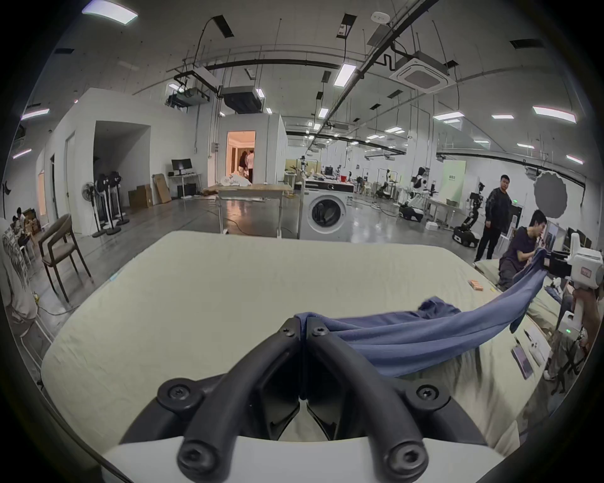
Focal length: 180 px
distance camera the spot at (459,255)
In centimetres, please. Maybe 247.6 cm.
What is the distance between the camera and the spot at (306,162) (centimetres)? It's roughly 683.1 cm from the lens.
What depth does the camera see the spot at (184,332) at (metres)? 0.368 m or so.
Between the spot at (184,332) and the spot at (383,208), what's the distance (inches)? About 241.5 in.
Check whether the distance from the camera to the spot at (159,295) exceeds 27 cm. Yes
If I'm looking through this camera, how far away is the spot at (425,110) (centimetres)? The depth is 463.3 cm.
